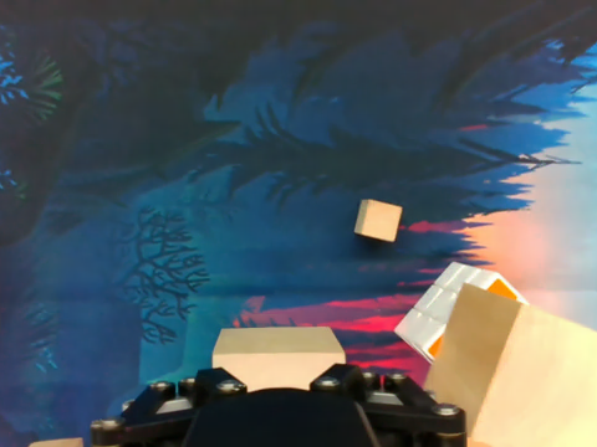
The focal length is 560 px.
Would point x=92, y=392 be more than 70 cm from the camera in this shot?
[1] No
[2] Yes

[1] No

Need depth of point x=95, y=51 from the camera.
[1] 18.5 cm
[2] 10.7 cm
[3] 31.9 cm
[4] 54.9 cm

[3] 31.9 cm

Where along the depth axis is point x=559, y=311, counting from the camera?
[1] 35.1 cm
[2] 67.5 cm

[1] 35.1 cm

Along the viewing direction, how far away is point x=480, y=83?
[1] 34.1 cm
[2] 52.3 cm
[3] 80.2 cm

[1] 34.1 cm

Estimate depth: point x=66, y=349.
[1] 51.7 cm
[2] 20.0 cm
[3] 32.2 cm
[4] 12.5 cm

[3] 32.2 cm

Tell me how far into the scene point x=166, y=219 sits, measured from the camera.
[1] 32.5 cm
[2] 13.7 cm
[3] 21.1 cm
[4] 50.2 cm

[1] 32.5 cm

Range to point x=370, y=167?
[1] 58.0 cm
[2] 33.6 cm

[2] 33.6 cm

